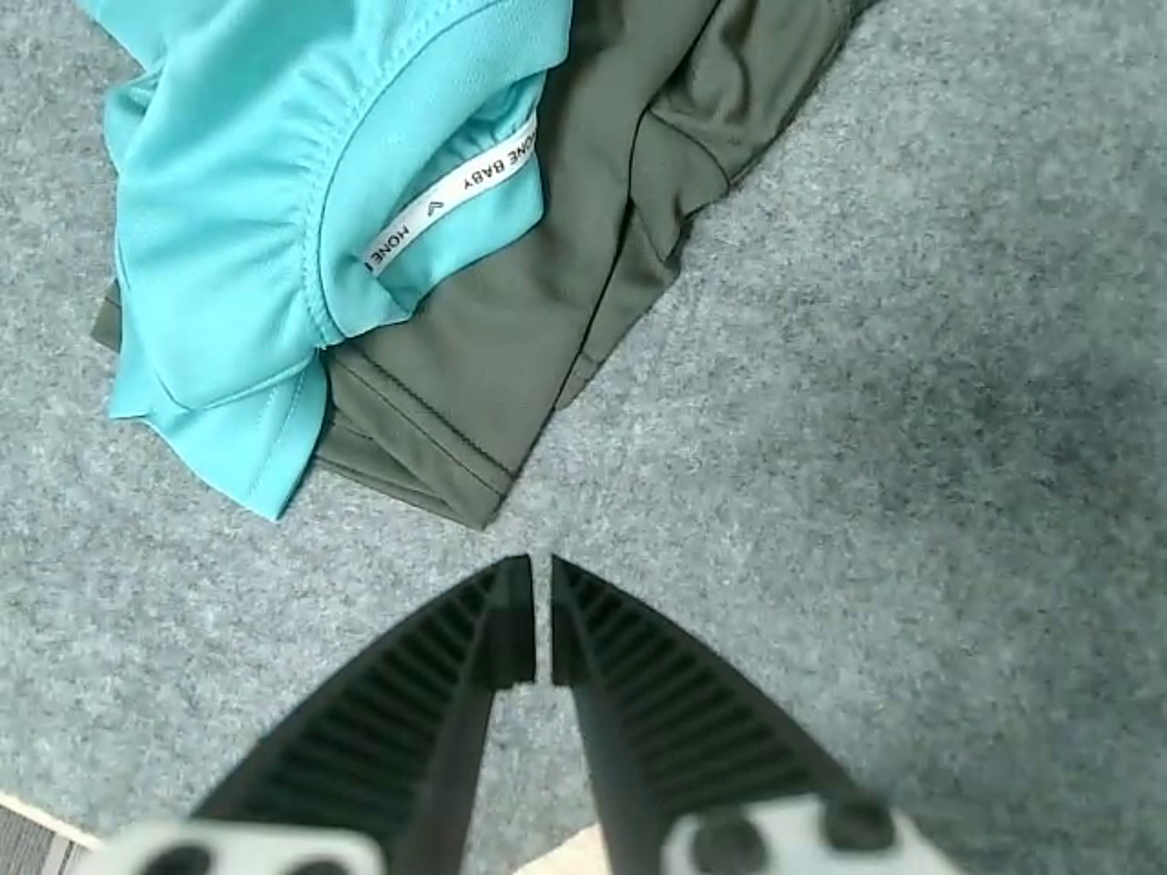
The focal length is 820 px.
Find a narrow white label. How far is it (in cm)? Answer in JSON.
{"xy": [504, 159], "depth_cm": 22.7}
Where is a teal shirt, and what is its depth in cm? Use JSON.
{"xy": [274, 141], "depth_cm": 21.1}
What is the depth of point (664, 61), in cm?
22.6
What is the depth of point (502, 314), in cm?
24.5
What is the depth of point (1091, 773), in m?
0.23
